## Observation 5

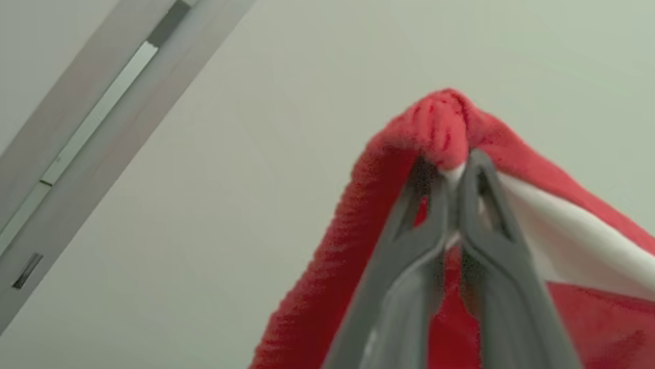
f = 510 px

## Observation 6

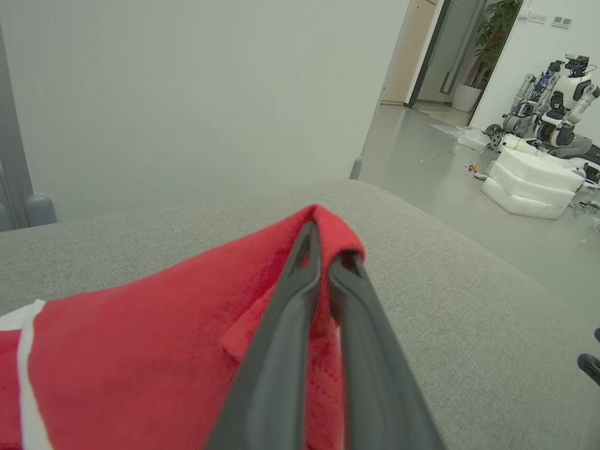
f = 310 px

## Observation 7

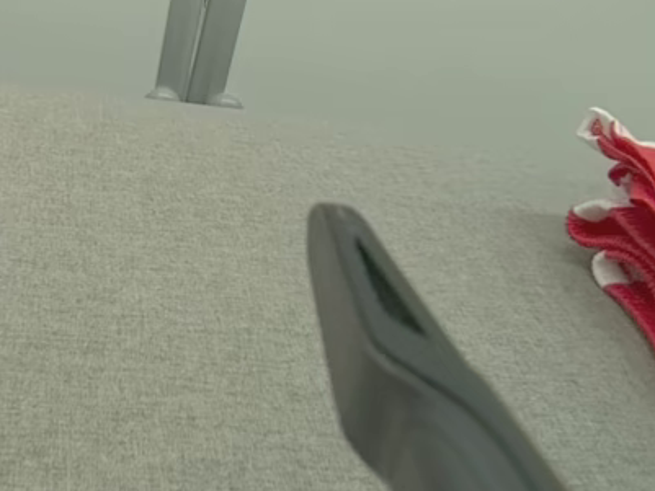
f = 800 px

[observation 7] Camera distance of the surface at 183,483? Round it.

It's about 24 cm away.

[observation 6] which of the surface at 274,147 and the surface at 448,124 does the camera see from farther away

The surface at 448,124 is the farther one.

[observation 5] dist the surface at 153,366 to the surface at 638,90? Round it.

Roughly 74 cm.

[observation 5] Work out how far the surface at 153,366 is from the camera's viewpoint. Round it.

Its depth is about 57 cm.

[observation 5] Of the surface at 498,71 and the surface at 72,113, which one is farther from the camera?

The surface at 498,71 is farther.

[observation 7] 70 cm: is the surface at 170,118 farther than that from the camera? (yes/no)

no

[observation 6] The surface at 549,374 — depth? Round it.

Approximately 30 cm.

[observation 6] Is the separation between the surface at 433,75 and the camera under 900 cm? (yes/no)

yes

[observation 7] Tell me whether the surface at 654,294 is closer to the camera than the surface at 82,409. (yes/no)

no

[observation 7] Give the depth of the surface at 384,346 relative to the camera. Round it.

About 8 cm.

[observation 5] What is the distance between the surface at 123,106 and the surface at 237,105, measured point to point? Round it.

About 9 cm apart.

